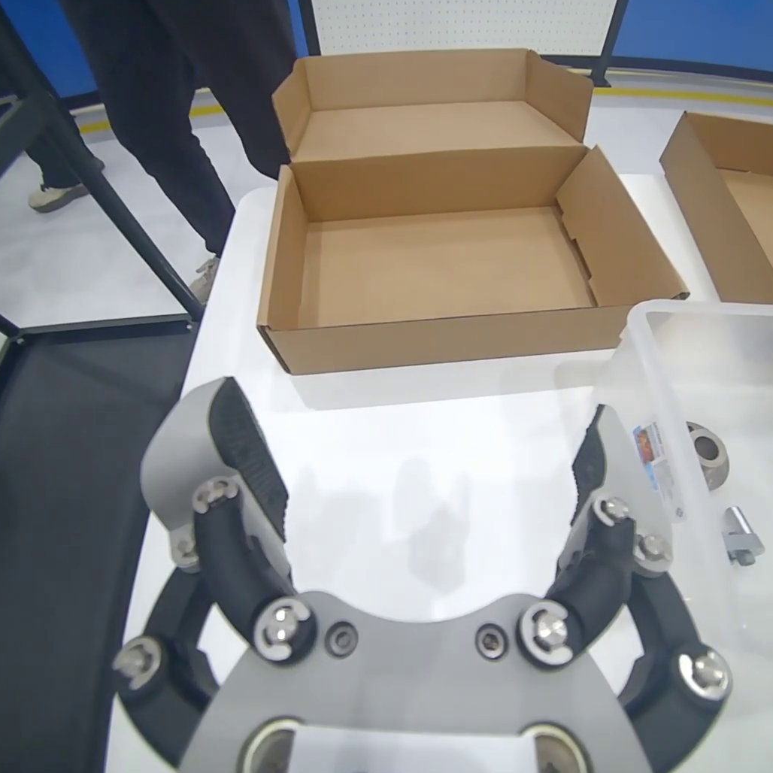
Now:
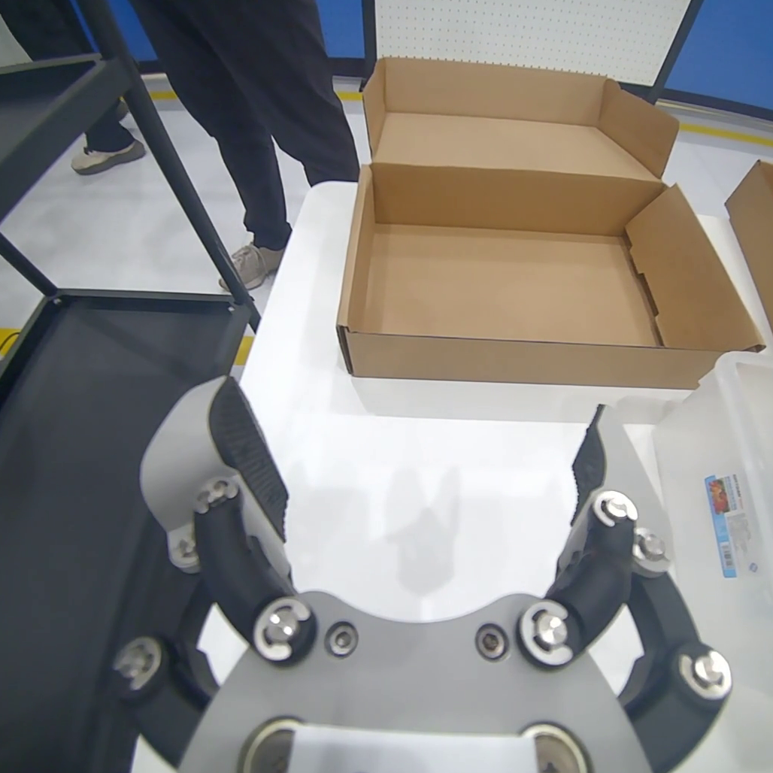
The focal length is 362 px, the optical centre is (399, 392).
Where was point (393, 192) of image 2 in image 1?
[319, 190]
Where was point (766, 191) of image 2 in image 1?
[694, 141]
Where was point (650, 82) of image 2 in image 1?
[597, 52]
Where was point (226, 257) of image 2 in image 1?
[176, 277]
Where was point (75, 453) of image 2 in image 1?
[51, 486]
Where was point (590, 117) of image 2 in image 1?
[517, 91]
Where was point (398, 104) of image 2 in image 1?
[322, 102]
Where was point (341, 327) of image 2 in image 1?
[261, 327]
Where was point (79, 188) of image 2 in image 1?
[40, 226]
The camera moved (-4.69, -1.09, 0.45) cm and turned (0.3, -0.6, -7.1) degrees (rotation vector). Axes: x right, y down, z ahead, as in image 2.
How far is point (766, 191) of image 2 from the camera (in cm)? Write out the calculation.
In image 1: (694, 141)
Lens distortion: too large to triangulate
Depth ≈ 37.1 cm
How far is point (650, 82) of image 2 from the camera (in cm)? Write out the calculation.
In image 1: (597, 52)
Lens distortion: too large to triangulate
Depth ≈ 164.0 cm
